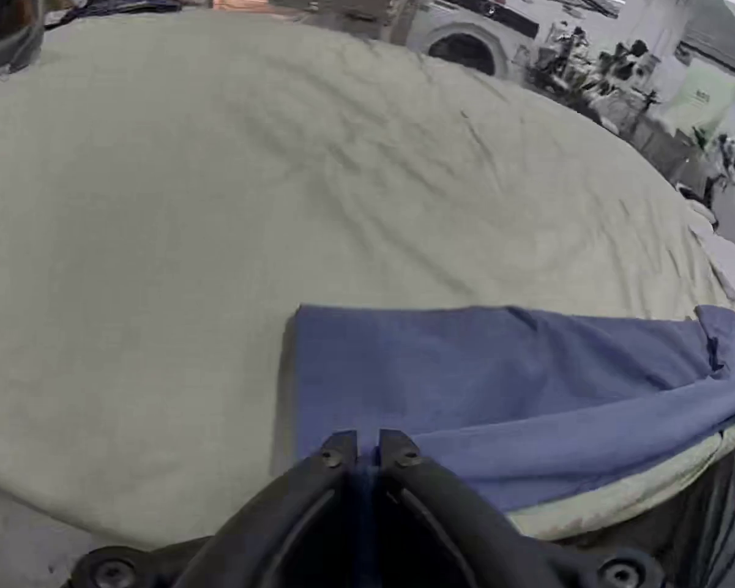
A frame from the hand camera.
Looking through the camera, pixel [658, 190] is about seventy-three centimetres away.
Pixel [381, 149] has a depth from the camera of thirty-four centimetres.
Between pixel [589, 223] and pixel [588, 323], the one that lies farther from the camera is pixel [589, 223].
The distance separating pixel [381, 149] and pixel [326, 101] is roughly twelve centimetres.
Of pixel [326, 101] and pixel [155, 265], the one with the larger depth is pixel [326, 101].
